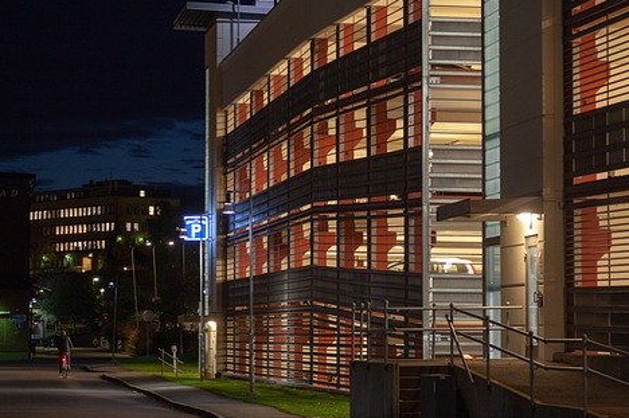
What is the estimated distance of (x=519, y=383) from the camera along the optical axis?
2411 cm

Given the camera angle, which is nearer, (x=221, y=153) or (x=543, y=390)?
(x=543, y=390)

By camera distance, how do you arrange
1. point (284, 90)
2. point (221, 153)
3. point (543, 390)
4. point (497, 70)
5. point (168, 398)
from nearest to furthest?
1. point (543, 390)
2. point (497, 70)
3. point (168, 398)
4. point (284, 90)
5. point (221, 153)

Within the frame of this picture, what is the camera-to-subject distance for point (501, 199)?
28.5m

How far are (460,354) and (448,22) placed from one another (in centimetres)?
1274

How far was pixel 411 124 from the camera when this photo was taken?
36509mm

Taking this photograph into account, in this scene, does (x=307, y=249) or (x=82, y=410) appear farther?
(x=307, y=249)

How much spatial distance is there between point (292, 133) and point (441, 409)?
85.5 ft

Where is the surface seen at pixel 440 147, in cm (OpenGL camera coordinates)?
(287, 141, -3602)

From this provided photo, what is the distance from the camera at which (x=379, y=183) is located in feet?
126

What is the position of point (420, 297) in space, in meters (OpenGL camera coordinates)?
(2.36, -1.98, -35.31)

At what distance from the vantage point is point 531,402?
21969 mm

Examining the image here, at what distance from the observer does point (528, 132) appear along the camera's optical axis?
2882 centimetres

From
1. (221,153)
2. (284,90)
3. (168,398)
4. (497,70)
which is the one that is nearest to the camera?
(497,70)

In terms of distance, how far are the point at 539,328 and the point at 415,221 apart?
860 centimetres

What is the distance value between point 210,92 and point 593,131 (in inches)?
1411

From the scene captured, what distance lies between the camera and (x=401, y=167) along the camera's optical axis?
37011 mm

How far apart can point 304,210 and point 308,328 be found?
339 cm

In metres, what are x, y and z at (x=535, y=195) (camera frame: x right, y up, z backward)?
(3.96, 0.24, -28.26)

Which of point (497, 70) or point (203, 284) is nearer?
point (497, 70)

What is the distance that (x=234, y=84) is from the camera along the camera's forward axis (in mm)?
57277

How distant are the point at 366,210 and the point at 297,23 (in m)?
8.92

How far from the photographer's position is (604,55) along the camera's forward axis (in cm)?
2666
